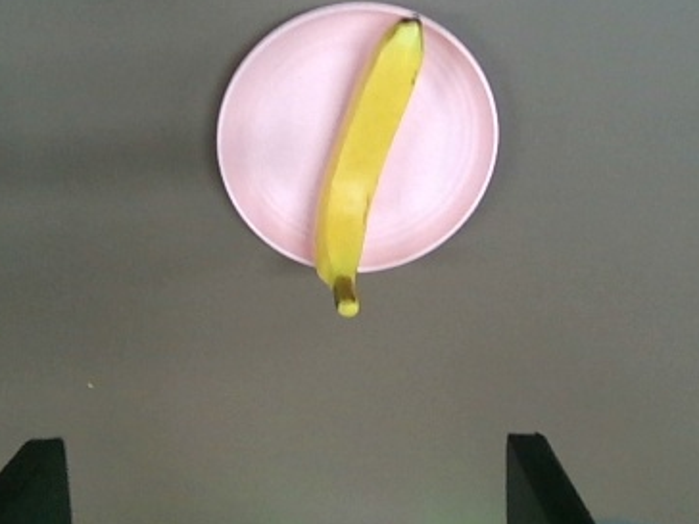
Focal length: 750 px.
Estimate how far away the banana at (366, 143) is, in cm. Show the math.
Physical span ≈ 18.5 cm
Endpoints: (330, 284), (398, 22)
Span in pixels = sqrt((398 - 330)^2 + (284 - 22)^2) = 271 px
Distance from the camera = focal length * physical span / span in pixels = 750 * 18.5 / 271 = 51.2 cm
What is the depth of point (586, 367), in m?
0.624
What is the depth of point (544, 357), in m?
0.619
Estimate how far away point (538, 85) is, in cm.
53.5
